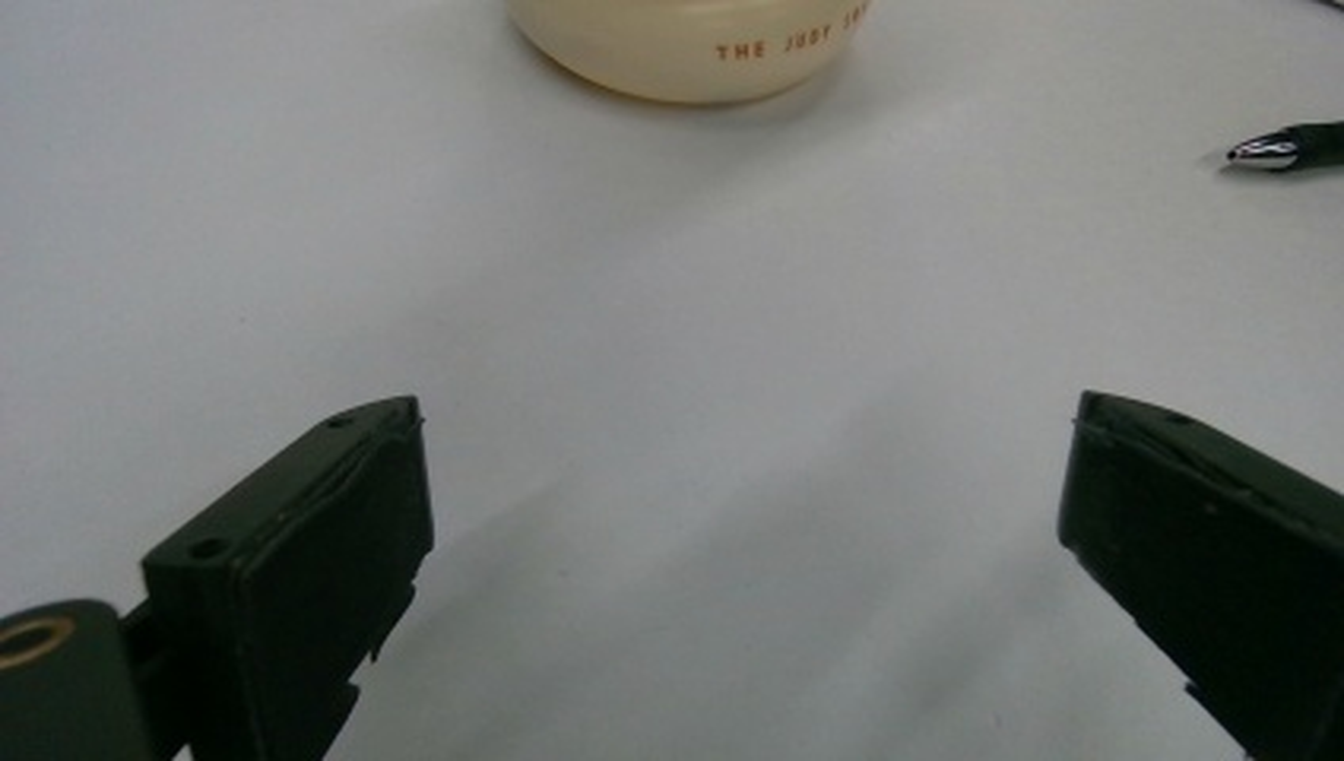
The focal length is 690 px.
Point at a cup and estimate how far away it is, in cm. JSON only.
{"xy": [698, 42], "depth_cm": 15.8}
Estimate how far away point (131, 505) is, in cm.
11.8
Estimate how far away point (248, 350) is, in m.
0.14
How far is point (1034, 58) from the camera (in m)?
0.21
